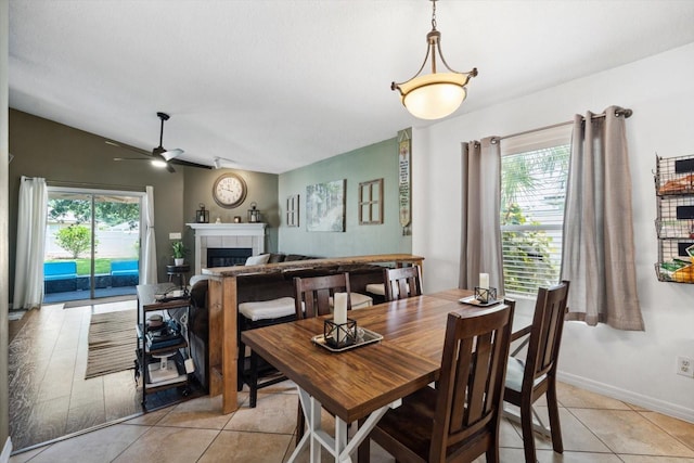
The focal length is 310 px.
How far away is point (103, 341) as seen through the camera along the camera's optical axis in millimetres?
3605

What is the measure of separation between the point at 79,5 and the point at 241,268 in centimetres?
217

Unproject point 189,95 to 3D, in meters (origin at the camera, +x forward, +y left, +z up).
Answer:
(3.42, 1.75, 1.50)

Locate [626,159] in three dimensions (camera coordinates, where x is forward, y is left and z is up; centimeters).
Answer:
(221, -200, 51)

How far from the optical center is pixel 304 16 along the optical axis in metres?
2.02

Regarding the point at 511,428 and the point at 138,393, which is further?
the point at 138,393

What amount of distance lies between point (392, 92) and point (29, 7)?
286cm

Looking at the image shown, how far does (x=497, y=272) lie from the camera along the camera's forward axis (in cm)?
292

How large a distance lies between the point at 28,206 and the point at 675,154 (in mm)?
7829

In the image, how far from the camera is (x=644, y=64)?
7.29 ft

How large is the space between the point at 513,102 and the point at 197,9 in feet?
8.92

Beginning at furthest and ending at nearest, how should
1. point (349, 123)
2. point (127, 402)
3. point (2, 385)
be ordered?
point (349, 123), point (127, 402), point (2, 385)

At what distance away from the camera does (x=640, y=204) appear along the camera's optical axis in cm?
224

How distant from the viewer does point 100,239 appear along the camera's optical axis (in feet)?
18.8

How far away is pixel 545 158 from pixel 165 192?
21.1ft

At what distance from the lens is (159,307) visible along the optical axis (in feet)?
7.48

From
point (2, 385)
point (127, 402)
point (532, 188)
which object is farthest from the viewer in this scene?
point (532, 188)

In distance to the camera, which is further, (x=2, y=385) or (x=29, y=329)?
(x=29, y=329)

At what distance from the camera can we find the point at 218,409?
88.4 inches

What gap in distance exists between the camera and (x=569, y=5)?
1.78m

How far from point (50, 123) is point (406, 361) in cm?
689

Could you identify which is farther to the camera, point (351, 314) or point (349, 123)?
point (349, 123)

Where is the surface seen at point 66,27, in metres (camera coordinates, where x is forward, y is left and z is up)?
(2.47, 2.24, 1.63)
